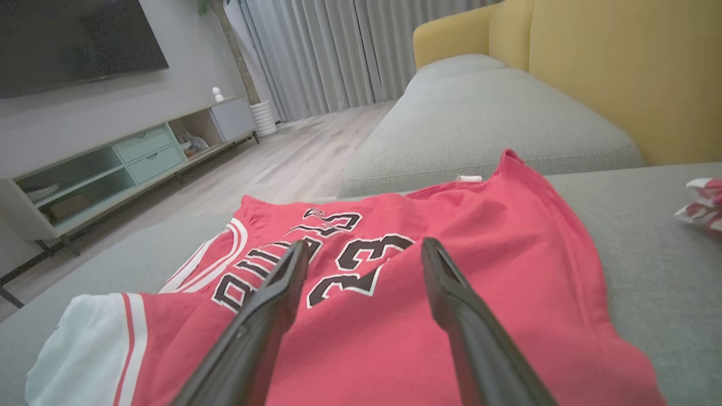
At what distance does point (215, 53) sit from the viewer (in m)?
2.90

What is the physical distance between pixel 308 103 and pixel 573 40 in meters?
3.39

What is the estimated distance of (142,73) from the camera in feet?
6.93

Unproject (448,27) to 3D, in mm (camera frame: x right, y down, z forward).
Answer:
(707, -1618, 2227)

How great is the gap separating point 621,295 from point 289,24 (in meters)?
4.05

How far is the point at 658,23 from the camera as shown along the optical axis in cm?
42.4

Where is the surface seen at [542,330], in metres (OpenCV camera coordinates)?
(0.092, 0.053, 0.138)

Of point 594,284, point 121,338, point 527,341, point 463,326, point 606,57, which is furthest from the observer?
point 606,57

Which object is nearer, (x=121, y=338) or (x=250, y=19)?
(x=121, y=338)

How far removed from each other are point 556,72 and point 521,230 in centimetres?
100.6

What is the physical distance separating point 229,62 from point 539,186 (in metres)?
3.73

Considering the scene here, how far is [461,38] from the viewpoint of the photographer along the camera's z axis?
7.299 feet

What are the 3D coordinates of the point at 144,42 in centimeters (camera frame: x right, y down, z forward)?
(-172.4, -145.1, 211.3)

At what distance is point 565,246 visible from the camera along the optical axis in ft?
0.65

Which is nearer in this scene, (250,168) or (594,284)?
(594,284)

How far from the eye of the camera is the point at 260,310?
0.246 feet

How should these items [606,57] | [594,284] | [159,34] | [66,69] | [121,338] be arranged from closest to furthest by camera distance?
[594,284]
[121,338]
[606,57]
[66,69]
[159,34]

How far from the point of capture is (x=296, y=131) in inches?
120.11

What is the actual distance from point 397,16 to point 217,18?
1955mm

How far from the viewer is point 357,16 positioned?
3038 millimetres

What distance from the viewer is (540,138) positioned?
1.556 ft

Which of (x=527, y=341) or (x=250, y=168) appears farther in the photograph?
(x=250, y=168)

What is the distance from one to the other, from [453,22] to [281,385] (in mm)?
2796
